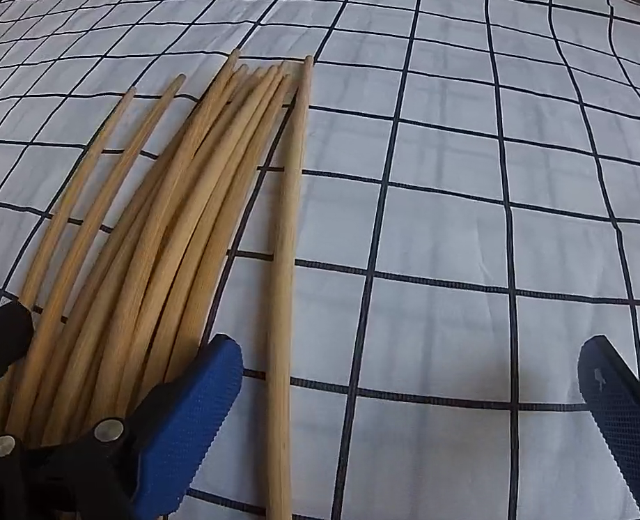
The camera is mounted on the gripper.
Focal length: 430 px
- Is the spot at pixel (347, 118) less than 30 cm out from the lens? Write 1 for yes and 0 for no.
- 1
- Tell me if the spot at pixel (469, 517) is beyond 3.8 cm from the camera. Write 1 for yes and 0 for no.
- 1
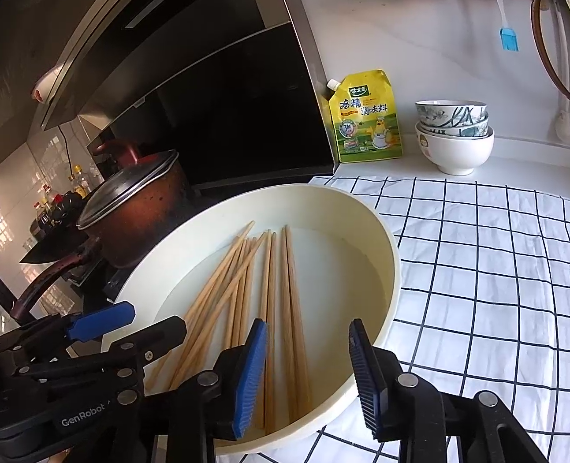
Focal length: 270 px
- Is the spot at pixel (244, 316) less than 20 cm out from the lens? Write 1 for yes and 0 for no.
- 0
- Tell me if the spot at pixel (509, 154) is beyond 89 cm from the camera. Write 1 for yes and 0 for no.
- 0
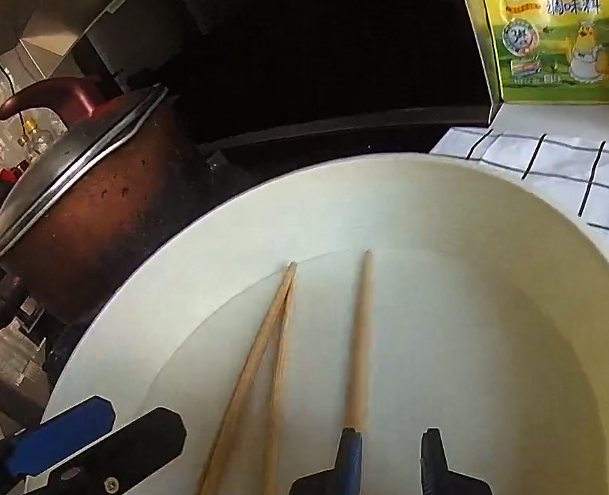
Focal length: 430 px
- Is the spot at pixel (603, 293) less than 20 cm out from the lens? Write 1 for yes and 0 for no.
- 1
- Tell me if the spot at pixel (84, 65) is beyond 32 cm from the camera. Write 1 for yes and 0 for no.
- 1
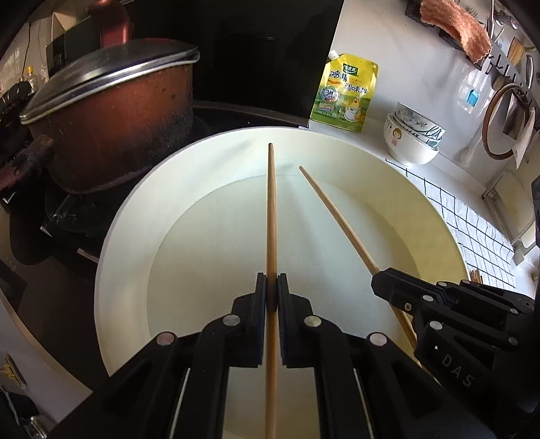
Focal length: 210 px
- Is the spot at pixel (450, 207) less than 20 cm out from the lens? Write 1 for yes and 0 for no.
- 0
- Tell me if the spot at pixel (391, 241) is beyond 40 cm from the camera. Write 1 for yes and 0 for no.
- 0
